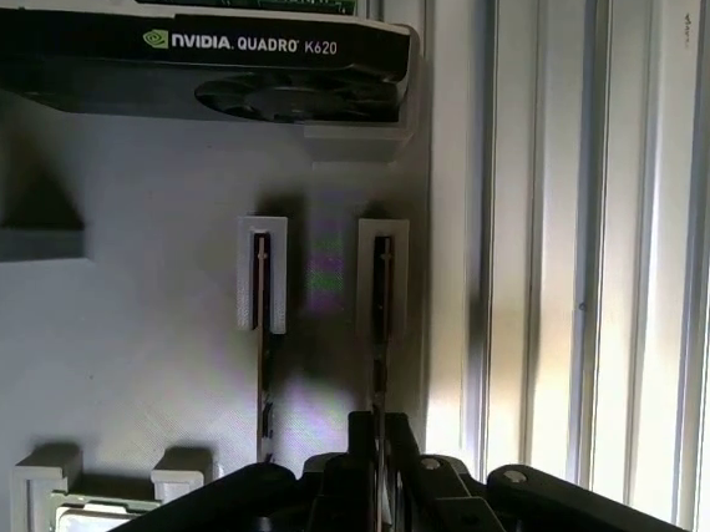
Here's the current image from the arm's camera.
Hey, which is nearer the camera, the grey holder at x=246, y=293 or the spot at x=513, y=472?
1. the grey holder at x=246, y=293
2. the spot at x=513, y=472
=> 2.
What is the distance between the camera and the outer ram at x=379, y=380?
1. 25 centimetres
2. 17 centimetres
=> 2.
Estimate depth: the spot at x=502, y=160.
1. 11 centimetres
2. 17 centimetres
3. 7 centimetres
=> 2.
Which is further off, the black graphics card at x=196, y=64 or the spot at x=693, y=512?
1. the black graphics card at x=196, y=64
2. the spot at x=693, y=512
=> 2.
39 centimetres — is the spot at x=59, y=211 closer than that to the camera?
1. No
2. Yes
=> 2.
